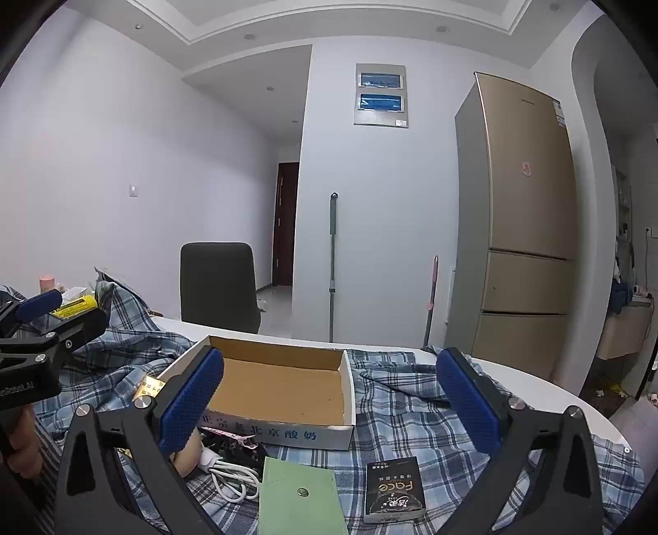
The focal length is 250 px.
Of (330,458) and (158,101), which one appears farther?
(158,101)

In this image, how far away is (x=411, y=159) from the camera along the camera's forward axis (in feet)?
4.253

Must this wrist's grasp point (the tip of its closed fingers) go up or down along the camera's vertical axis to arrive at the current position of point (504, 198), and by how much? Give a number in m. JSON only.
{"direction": "up", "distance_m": 0.338}

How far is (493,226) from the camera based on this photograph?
81.7cm

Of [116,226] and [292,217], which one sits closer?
[116,226]

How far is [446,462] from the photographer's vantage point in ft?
0.625

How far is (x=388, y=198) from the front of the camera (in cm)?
135.6

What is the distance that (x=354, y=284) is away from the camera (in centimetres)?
145.5

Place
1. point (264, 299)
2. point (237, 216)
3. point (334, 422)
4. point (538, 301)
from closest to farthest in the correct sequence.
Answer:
point (334, 422)
point (538, 301)
point (237, 216)
point (264, 299)

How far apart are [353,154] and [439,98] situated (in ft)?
2.314

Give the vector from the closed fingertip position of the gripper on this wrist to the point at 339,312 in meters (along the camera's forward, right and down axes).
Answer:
(1.362, 0.073, 0.185)

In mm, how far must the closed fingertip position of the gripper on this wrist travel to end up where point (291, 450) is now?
182

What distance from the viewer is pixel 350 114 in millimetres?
1320

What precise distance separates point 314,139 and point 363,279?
0.897 metres

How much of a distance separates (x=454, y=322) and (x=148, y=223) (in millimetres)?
2277

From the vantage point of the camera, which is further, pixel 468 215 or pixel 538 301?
pixel 468 215

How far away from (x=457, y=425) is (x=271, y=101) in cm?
309.9

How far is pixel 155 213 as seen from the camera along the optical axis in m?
1.698

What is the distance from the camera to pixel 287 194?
412.3cm

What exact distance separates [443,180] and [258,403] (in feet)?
4.690

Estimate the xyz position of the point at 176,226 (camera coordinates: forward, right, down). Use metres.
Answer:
(2.001, -1.385, -0.439)

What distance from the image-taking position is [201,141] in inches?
81.96

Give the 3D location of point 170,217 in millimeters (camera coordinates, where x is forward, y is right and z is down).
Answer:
(1899, -1396, -509)

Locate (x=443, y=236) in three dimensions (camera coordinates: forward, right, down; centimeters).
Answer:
(132.3, 65.8, -21.8)

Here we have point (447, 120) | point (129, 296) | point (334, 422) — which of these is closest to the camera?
point (334, 422)

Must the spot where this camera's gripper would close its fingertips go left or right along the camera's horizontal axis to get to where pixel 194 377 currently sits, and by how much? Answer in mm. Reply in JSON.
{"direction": "left", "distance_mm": 51}

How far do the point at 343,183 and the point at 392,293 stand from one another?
27.27 inches
